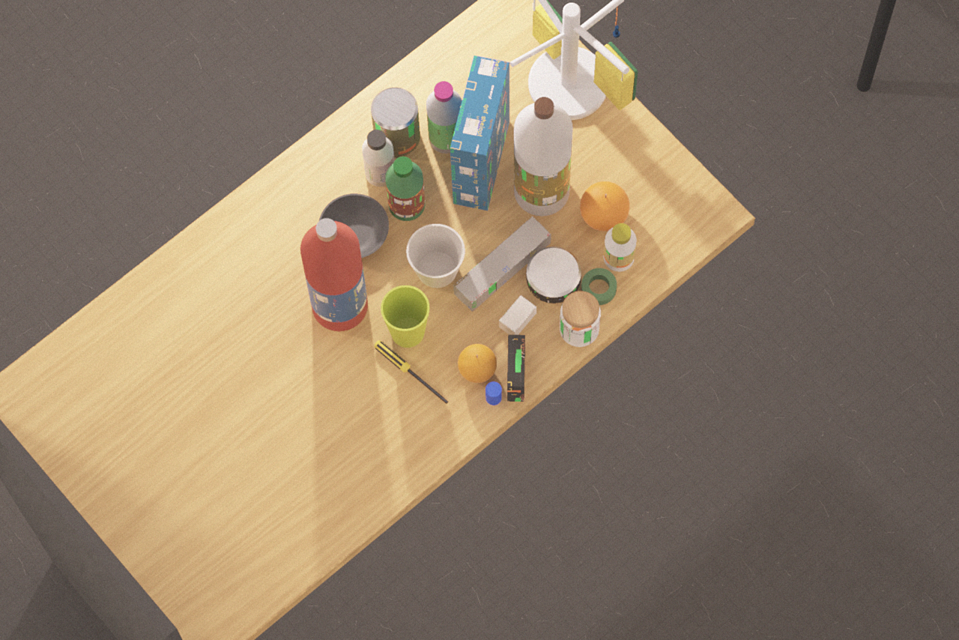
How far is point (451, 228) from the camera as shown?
3.95m

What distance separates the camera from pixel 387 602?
4.77 m

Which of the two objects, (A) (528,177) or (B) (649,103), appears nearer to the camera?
(A) (528,177)

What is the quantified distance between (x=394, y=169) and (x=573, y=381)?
111.7cm

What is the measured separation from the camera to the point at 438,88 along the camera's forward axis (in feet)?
12.87

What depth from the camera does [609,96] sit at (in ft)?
13.02

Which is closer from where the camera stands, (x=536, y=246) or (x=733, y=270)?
(x=536, y=246)

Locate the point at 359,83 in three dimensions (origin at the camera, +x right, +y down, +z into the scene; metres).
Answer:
(-0.242, -0.476, 5.147)

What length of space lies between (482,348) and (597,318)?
7.12 inches

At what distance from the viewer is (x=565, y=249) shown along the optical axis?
3977mm

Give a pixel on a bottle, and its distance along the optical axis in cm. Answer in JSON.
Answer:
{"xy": [334, 275], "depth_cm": 375.2}

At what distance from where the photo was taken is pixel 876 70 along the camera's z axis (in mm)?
5143

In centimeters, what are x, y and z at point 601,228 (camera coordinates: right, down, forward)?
(19.1, -14.3, 398.3)

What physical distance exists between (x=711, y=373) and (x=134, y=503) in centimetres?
143.6

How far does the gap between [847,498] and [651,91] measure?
36.30 inches

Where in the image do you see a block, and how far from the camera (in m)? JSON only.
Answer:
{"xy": [518, 316], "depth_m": 3.941}

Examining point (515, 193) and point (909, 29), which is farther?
point (909, 29)

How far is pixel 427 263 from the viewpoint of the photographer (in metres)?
4.00

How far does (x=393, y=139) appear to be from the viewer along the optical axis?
400.7cm
